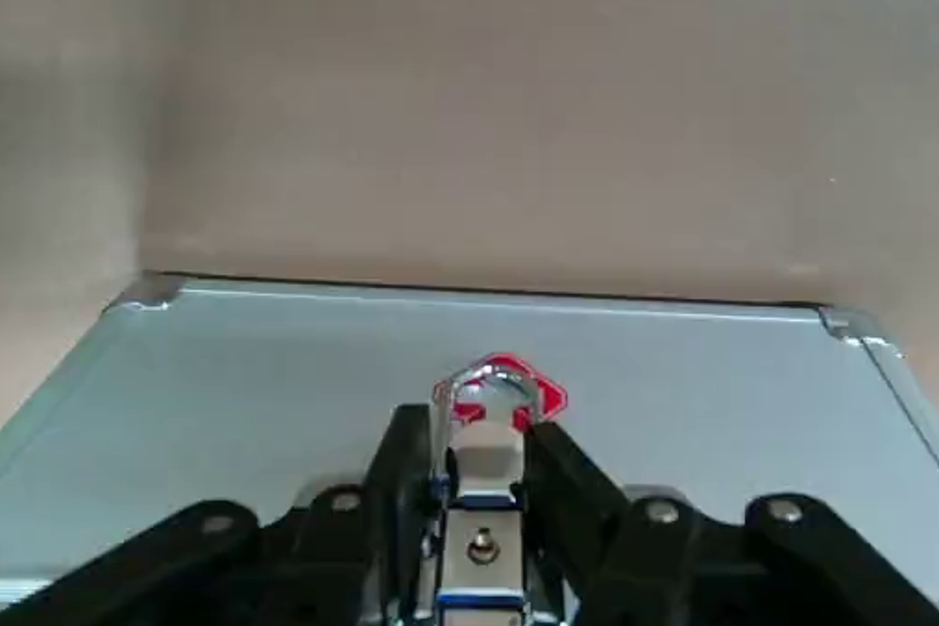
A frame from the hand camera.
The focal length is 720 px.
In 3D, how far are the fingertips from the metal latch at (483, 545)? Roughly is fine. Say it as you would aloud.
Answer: two centimetres
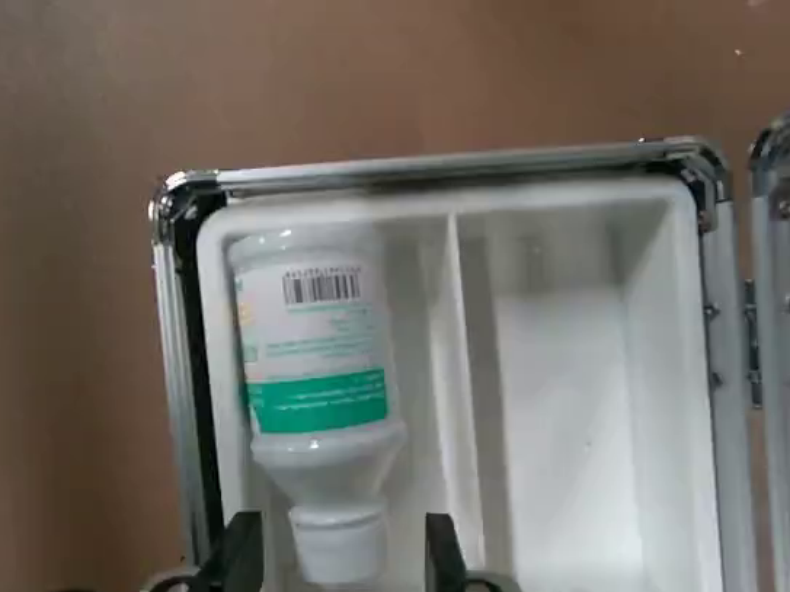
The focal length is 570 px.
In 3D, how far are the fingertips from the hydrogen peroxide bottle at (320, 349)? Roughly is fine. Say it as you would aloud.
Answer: five centimetres
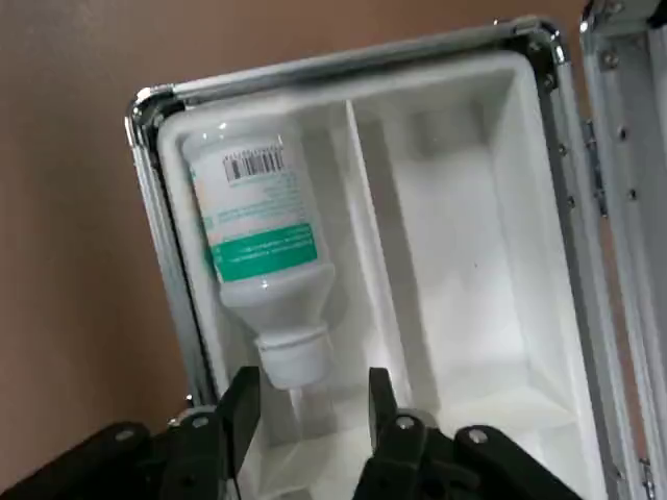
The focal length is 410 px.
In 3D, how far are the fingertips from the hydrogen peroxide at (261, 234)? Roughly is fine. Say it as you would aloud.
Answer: six centimetres
